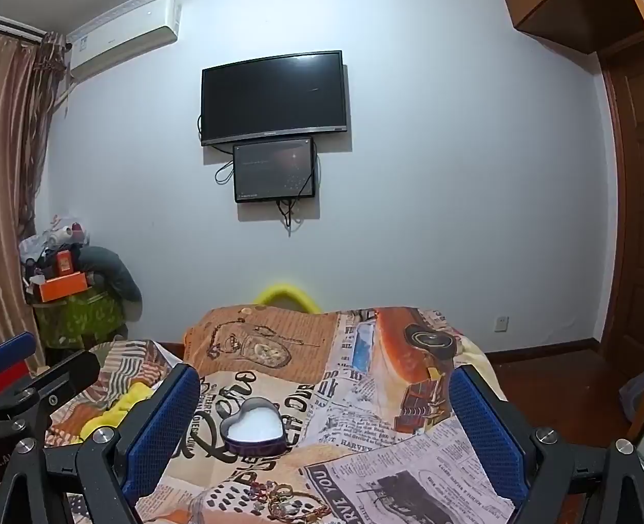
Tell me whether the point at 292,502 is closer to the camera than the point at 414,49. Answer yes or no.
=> yes
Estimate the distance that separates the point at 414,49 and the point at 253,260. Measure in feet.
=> 4.7 feet
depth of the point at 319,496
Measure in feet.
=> 1.0 feet
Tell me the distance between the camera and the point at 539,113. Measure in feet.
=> 4.4 feet
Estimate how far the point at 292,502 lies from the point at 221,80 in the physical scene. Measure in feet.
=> 5.5 feet
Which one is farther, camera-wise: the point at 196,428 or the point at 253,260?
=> the point at 253,260
